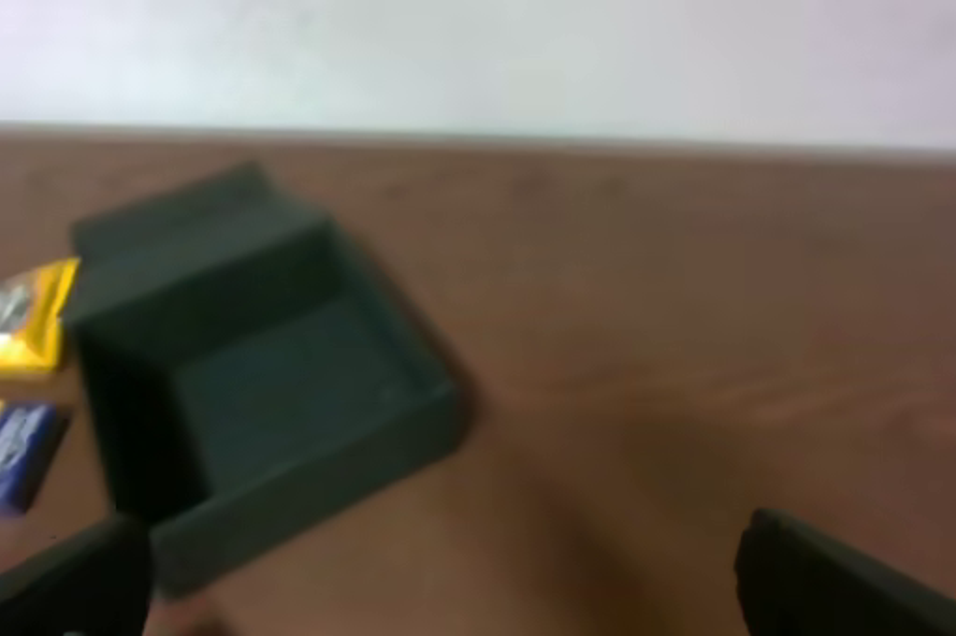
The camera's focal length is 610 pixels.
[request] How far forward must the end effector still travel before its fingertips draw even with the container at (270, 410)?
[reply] approximately 307 mm
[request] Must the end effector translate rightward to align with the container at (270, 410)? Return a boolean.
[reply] false
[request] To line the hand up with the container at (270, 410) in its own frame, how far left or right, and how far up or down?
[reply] 126 mm left, 163 mm down
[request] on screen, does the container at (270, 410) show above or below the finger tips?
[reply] above
